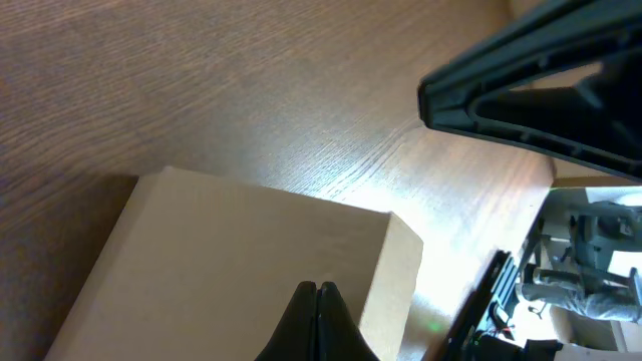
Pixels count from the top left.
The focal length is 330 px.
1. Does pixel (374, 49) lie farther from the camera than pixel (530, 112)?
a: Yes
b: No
a
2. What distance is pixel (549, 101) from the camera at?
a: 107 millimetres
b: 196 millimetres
a
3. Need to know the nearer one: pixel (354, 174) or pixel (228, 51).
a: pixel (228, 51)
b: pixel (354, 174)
a
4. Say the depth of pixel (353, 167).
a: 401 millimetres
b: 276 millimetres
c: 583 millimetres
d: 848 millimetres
a
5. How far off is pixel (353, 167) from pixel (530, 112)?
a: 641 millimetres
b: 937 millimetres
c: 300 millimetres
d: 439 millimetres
c
